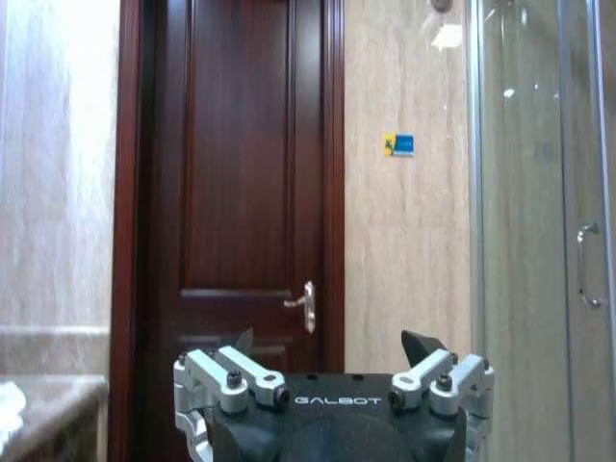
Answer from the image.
Prompt: What's the camera depth reading for the spot at pixel (265, 69)?
Response: Approx. 112.8 centimeters

Prompt: Identify the one closer to the camera: the spot at pixel (235, 310) or the spot at pixel (15, 405).
Response: The spot at pixel (15, 405)

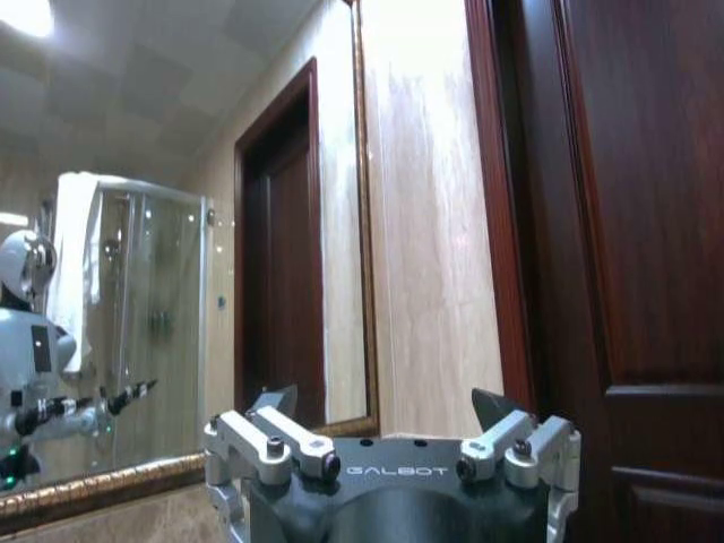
Prompt: What's the camera depth reading for the spot at pixel (134, 227)?
Response: Approx. 175.9 centimeters

Prompt: Identify the one closer to the camera: the spot at pixel (317, 210) or the spot at pixel (352, 388).
Response: The spot at pixel (352, 388)

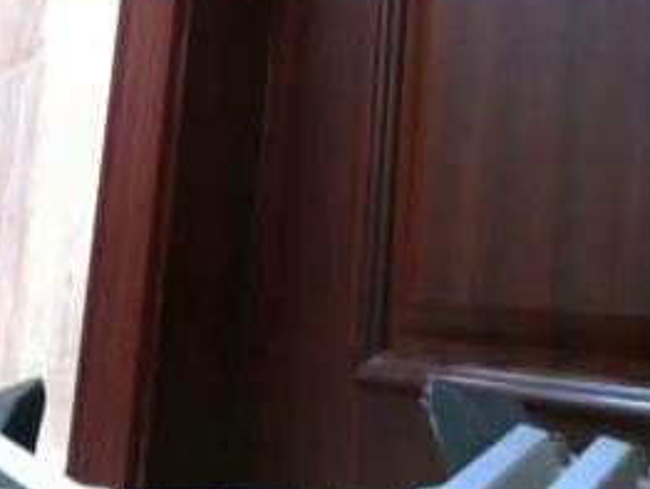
Prompt: What's the camera depth reading for the spot at pixel (197, 244)?
Response: Approx. 60.3 centimeters

Prompt: Identify the one closer to the camera: the spot at pixel (363, 239) or the spot at pixel (1, 68).
Response: The spot at pixel (363, 239)

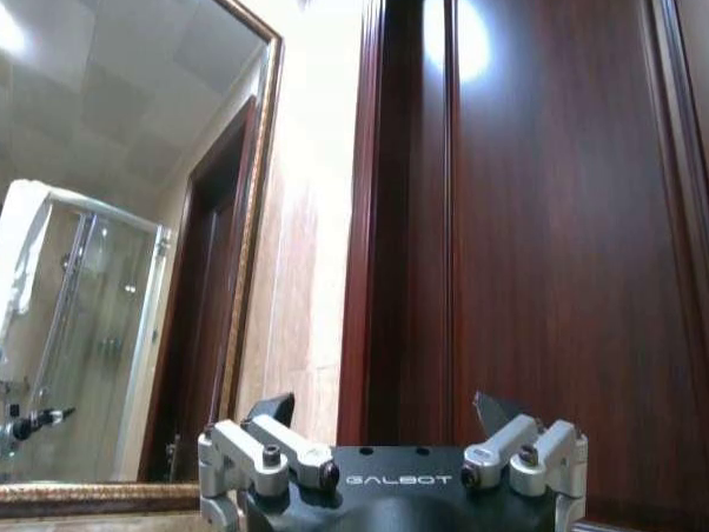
Prompt: What's the camera depth reading for the spot at pixel (651, 296)?
Response: Approx. 48.2 centimeters

Prompt: Identify the one closer to the camera: the spot at pixel (169, 313) or the spot at pixel (363, 310).
Response: The spot at pixel (363, 310)

